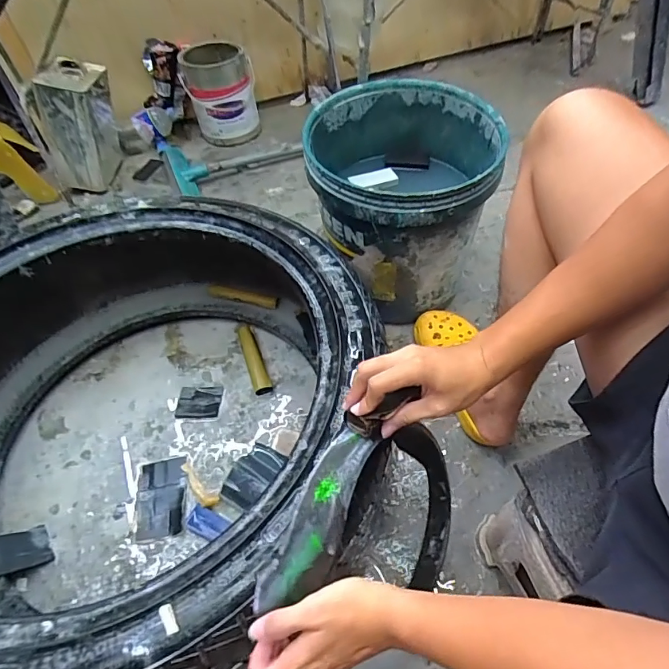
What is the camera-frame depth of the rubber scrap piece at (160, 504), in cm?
68.9
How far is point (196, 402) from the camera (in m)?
0.778
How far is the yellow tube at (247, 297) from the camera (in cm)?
88.0
